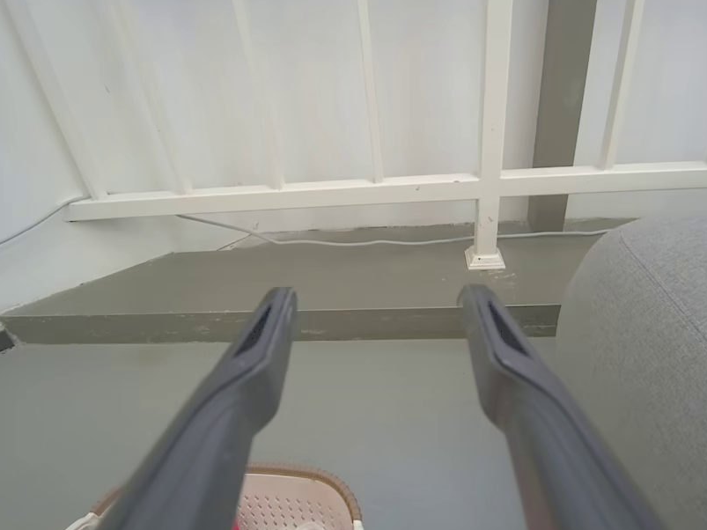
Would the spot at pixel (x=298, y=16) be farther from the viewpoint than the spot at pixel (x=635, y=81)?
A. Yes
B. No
A.
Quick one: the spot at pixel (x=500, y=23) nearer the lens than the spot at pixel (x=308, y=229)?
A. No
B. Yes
B.
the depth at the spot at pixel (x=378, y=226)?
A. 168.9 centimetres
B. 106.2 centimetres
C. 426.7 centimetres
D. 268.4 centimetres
B.
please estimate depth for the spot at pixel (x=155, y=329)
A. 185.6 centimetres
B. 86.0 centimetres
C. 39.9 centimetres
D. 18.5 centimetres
B.
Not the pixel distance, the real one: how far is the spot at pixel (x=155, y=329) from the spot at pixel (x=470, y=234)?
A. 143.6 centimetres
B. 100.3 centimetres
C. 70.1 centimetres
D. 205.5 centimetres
C.
